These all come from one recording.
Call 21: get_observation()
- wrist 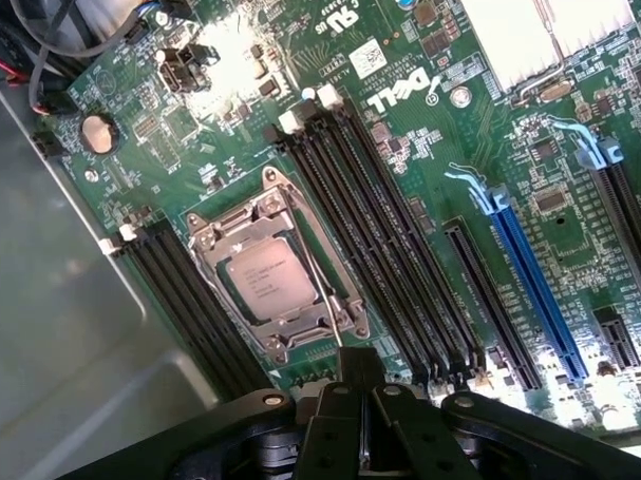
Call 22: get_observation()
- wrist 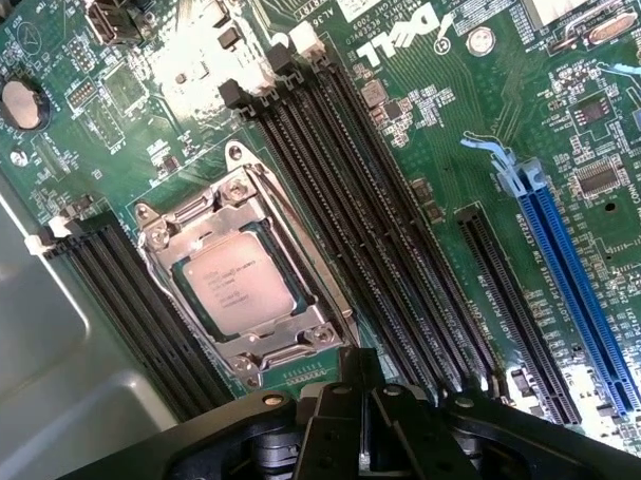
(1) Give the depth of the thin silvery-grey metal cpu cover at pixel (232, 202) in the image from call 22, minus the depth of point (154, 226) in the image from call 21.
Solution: -2.3 in
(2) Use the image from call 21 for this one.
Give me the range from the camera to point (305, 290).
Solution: 8.4 in
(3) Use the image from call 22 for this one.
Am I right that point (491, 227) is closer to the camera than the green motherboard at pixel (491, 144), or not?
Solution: no
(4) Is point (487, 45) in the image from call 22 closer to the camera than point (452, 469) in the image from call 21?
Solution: no
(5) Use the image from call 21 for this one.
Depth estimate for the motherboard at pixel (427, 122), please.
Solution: 6.9 in
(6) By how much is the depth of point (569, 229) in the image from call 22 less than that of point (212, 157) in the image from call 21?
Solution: 3.0 in
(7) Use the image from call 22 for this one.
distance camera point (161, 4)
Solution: 5.9 in
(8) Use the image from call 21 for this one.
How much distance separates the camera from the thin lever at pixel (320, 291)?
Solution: 8.3 in
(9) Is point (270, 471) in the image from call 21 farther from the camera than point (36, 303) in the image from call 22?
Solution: no
